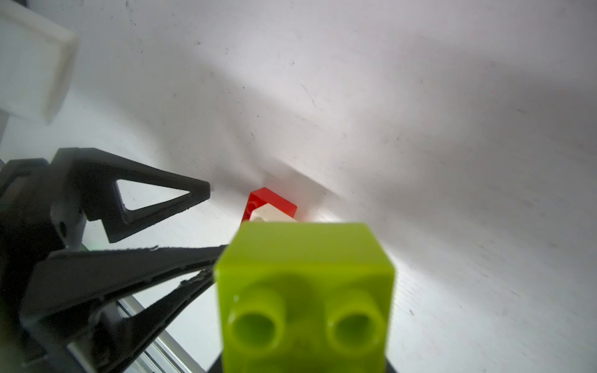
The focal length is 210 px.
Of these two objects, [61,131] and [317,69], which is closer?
[317,69]

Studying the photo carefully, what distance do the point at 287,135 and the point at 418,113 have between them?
3.16 inches

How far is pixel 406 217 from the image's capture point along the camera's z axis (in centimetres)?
12.9

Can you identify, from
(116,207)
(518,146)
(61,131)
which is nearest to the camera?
(518,146)

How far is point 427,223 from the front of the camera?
0.413ft

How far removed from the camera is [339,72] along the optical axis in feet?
0.419

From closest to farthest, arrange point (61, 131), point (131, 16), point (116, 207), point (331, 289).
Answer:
1. point (331, 289)
2. point (116, 207)
3. point (131, 16)
4. point (61, 131)

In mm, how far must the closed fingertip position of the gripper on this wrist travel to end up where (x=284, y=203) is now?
70

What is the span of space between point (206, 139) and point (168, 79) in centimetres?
5.9

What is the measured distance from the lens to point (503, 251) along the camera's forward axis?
0.376 ft

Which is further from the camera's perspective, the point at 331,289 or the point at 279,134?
the point at 279,134

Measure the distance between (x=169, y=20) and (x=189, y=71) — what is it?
0.040 meters

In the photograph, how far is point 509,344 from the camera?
4.76 inches

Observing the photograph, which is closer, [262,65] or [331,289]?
[331,289]

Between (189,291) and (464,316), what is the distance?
0.166 m

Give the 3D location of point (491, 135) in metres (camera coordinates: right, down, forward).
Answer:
(0.100, -0.025, 0.108)

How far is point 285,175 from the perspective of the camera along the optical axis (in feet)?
0.501

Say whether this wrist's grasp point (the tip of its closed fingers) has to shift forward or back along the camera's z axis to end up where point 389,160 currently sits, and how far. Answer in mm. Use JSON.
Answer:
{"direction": "forward", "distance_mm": 32}

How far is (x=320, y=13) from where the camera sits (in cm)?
12.6

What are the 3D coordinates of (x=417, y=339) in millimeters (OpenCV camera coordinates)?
(81, 96, 140)

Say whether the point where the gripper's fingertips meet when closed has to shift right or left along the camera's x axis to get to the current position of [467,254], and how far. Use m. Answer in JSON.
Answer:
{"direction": "right", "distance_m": 0.098}

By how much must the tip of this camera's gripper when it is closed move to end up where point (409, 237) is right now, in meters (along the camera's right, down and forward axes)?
(0.069, -0.020, 0.036)

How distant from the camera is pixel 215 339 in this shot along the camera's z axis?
0.216 metres

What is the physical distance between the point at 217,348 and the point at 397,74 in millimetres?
277

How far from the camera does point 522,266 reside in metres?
0.113

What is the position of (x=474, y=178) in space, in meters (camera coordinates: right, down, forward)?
(0.097, -0.004, 0.114)
